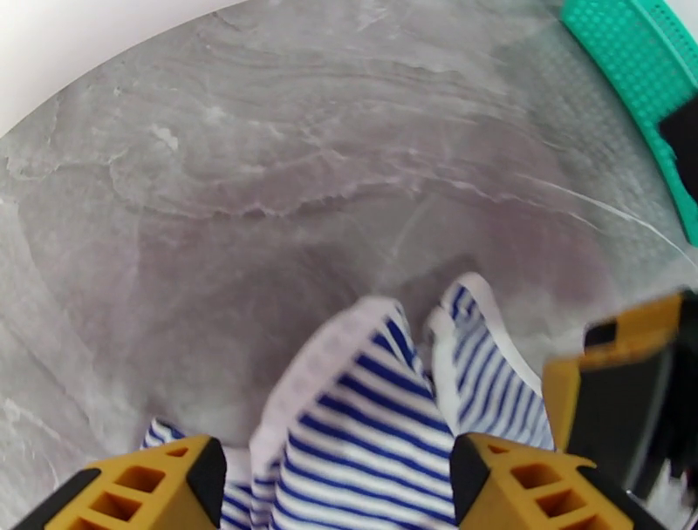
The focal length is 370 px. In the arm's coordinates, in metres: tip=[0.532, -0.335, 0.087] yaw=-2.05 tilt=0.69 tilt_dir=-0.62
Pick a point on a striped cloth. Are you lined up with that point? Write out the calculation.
Striped cloth: at (352, 442)
Where the gripper would land if lowered straight down: (335, 427)
Offset right in the picture: about 0.006 m
Offset up in the picture: about -0.006 m
Picture right, in the arm's axes = (cos(yaw), sin(yaw)) = (cos(-2.05), sin(-2.05)) = (-0.461, -0.887)
Picture up, in the arm's axes = (-sin(yaw), cos(yaw)) = (0.887, -0.461)
Move = offset right * picture right + offset up * picture up = 0.006 * (-0.461, -0.887) + (-0.006) * (0.887, -0.461) = (-0.008, -0.003) m
Goal = tip + move = (0.532, -0.335) + (-0.008, -0.003) = (0.524, -0.338) m
Length of the move = sqrt((-0.008)^2 + (-0.003)^2) = 0.009 m
Lined up (within 0.02 m)? 0.009 < 0.02, so yes
